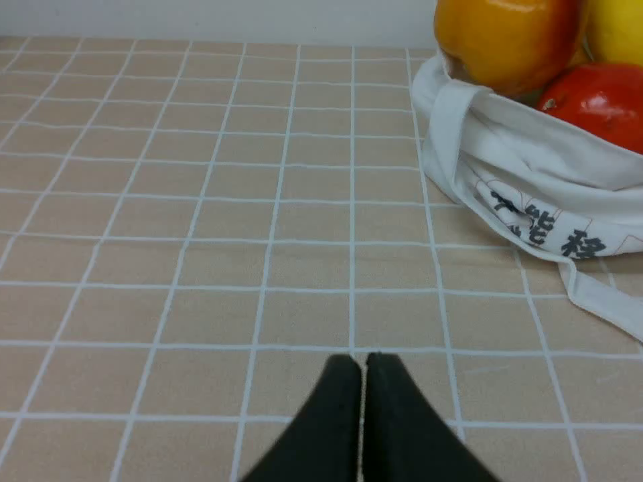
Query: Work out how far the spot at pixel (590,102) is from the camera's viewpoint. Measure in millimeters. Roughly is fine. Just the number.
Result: 313
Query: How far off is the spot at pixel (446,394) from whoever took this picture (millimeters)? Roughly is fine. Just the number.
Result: 271
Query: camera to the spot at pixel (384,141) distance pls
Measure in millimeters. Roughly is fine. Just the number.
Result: 428
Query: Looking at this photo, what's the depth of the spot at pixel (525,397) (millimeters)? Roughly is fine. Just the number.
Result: 269
